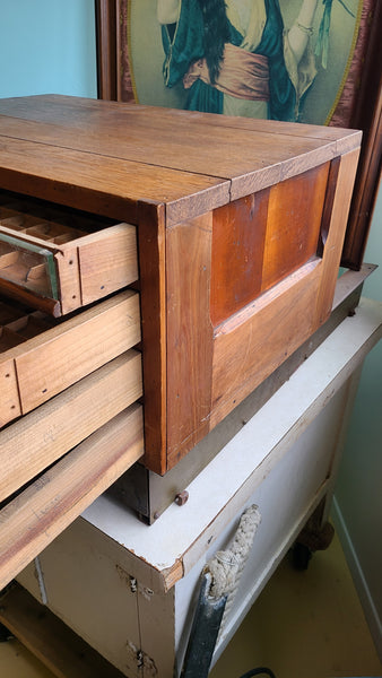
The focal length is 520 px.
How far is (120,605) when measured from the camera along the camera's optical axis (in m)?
0.90

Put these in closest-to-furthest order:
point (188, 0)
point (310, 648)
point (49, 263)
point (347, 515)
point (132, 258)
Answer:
1. point (49, 263)
2. point (132, 258)
3. point (188, 0)
4. point (310, 648)
5. point (347, 515)

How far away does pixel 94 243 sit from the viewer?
45cm

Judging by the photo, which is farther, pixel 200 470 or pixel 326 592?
pixel 326 592

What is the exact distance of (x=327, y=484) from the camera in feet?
4.69

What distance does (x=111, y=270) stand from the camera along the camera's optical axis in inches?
19.0

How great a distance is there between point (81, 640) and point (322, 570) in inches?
30.0

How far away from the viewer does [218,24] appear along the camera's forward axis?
1.14 m

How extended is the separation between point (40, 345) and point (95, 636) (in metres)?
0.82

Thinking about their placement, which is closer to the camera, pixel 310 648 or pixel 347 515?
pixel 310 648

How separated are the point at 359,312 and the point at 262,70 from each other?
1.88 feet

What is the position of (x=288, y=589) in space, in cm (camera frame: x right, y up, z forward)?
(29, -74, 154)

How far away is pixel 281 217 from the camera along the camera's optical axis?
698mm

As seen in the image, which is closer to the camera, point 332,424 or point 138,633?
point 138,633

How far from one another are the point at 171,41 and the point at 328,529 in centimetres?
136

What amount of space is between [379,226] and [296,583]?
3.45ft

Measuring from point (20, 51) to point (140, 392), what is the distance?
119 cm

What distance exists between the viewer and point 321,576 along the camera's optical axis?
1585mm

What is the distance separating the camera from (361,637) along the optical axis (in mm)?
1421

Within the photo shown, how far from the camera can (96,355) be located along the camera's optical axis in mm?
515

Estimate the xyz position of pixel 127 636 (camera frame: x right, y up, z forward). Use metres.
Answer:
(-0.11, -0.54, 0.94)

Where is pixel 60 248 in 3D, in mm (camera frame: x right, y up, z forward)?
(-105, 73, 421)

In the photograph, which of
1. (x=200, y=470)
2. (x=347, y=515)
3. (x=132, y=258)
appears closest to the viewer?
(x=132, y=258)
